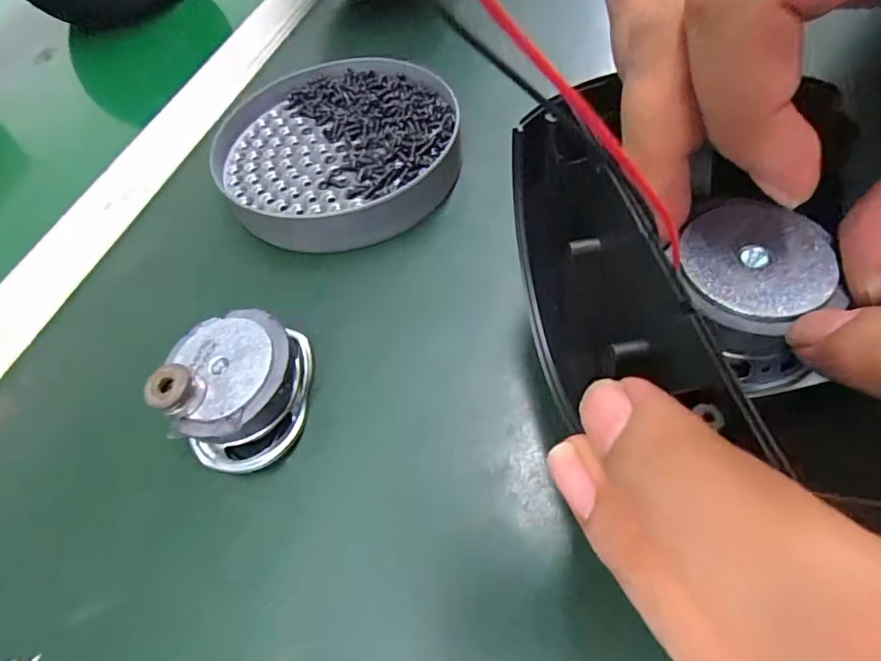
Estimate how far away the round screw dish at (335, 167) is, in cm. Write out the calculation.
Opposite edges: (210, 158), (462, 158)
Actual span ≈ 11.8 cm
Apparent span = 462 - 210 = 252 px
Focal length ≈ 510 px
Depth = focal length · actual span / apparent span = 510 · 11.8 / 252 = 23.9 cm
